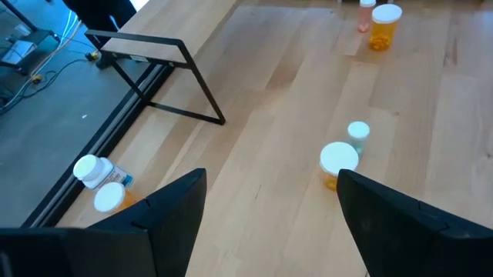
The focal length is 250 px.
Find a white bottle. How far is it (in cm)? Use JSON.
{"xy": [95, 170], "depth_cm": 38.0}
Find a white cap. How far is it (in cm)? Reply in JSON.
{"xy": [387, 12], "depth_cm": 42.0}
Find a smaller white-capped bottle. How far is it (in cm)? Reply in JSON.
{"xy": [358, 128], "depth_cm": 32.6}
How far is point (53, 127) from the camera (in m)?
1.994
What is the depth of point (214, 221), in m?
0.372
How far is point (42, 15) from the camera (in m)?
3.246
